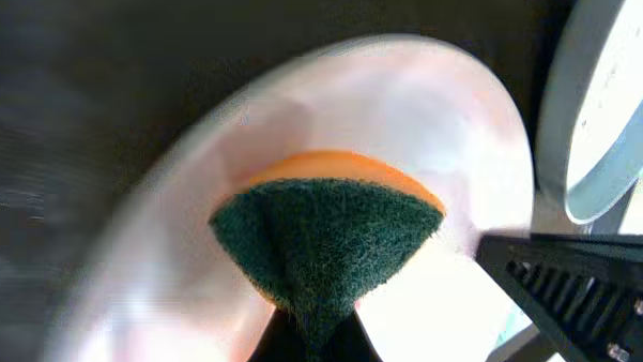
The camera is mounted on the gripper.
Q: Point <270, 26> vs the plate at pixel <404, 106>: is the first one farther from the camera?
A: No
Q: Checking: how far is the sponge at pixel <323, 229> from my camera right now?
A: 77 mm
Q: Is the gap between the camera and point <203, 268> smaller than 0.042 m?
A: No
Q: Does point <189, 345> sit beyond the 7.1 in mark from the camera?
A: No
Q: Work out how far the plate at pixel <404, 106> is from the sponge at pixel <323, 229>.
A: 61 mm
